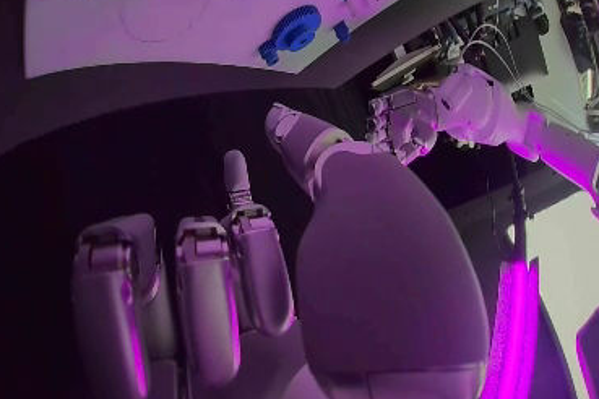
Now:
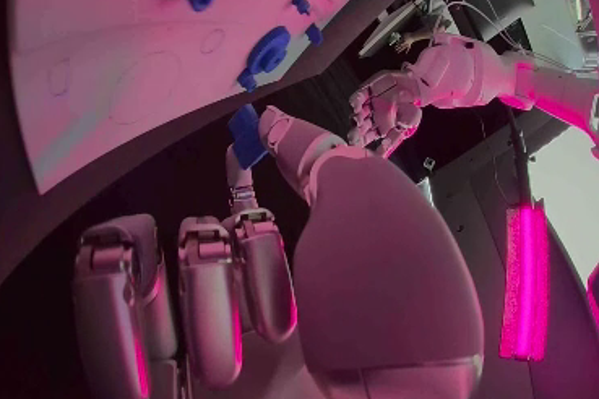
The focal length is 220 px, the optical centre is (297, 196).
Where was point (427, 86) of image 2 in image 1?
[447, 109]
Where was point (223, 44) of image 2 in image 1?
out of view
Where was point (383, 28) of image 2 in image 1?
[399, 65]
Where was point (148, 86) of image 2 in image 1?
[170, 3]
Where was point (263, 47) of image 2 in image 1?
[293, 20]
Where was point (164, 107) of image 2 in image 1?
[180, 42]
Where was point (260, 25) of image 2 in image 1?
out of view
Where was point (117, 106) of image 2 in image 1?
[132, 9]
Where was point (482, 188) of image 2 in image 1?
[473, 244]
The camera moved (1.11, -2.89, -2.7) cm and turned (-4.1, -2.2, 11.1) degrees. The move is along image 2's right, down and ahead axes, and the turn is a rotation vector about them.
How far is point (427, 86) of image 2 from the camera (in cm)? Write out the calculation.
Match in image 1: (447, 109)
Lens distortion: too large to triangulate
Estimated depth: about 27.7 cm
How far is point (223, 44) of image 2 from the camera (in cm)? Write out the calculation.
Match in image 1: out of view, so can't triangulate
Estimated depth: about 17.5 cm
